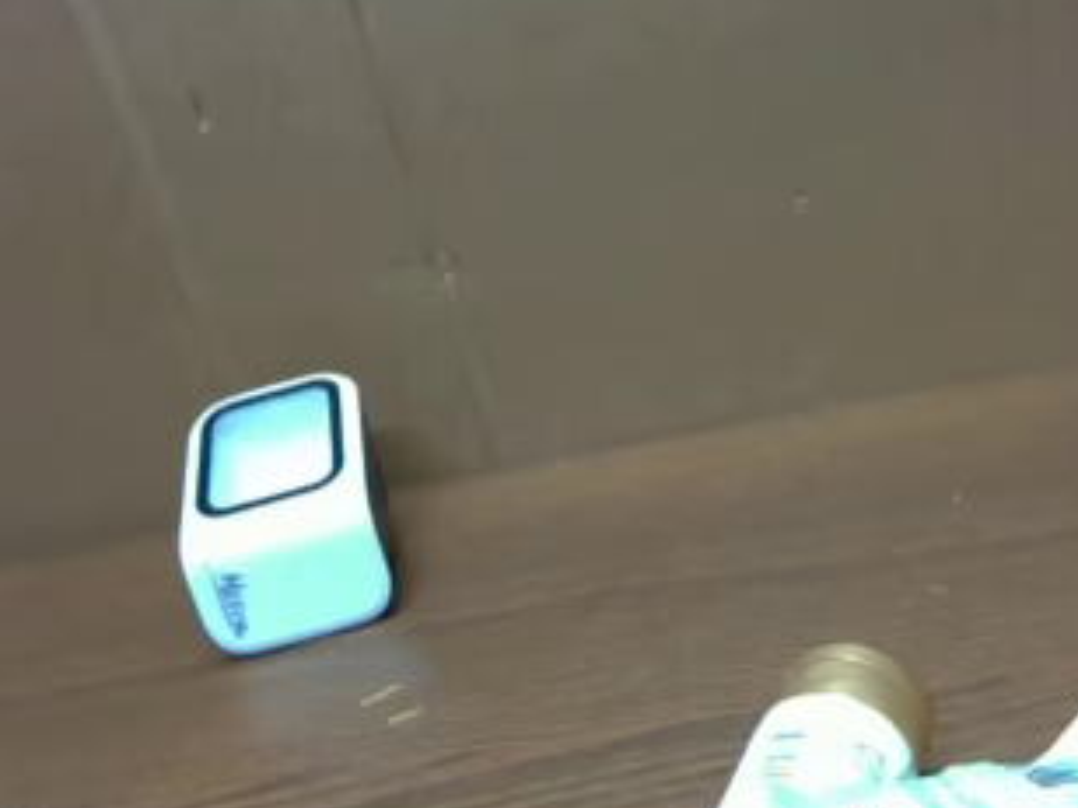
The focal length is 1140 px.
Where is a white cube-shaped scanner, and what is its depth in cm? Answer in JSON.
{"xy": [281, 529], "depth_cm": 51.6}
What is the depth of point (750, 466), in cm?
58.9
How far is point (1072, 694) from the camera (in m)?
0.379
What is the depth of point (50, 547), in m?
0.729
